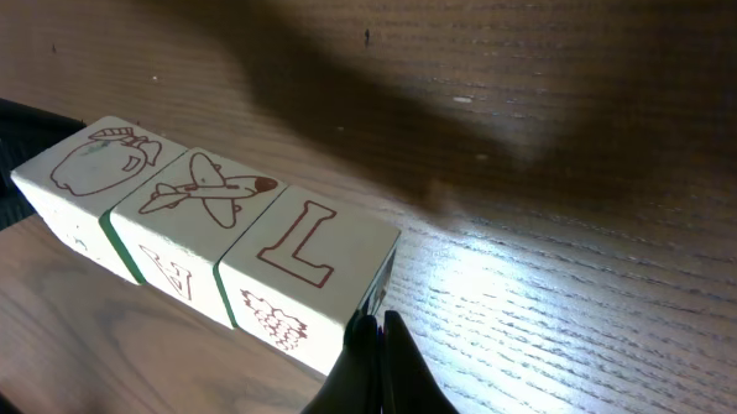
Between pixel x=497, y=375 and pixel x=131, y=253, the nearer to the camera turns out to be pixel x=131, y=253.
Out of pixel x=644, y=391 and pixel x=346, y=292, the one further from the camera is pixel x=644, y=391.
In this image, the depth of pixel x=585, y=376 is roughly 0.118 m.
